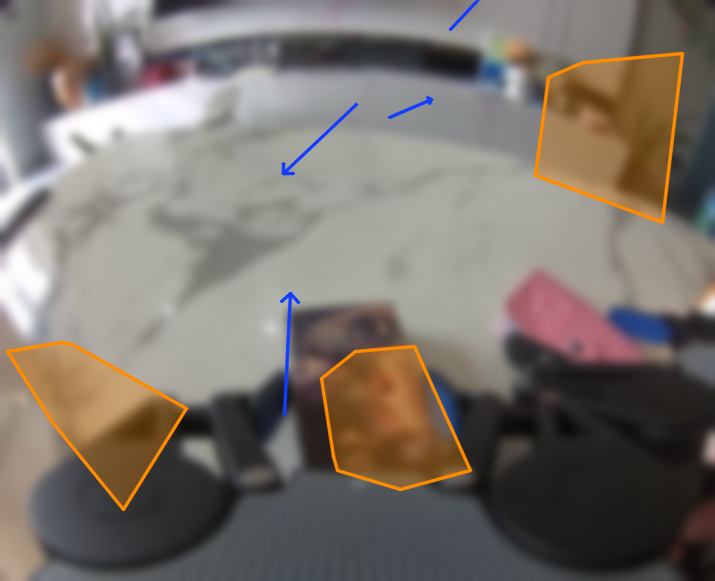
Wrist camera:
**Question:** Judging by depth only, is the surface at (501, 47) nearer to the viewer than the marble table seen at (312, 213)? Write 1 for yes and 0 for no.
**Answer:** 0

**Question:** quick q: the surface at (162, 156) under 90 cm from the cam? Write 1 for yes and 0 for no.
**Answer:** 1

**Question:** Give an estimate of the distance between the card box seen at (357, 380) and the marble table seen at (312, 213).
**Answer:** 17.5 cm

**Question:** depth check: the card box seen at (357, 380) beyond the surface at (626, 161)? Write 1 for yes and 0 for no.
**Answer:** 0

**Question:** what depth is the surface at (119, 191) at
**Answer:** 30.5 cm

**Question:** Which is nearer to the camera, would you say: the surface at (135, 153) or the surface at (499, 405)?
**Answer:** The surface at (499, 405)

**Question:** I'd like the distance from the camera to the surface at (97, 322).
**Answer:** 18.3 cm

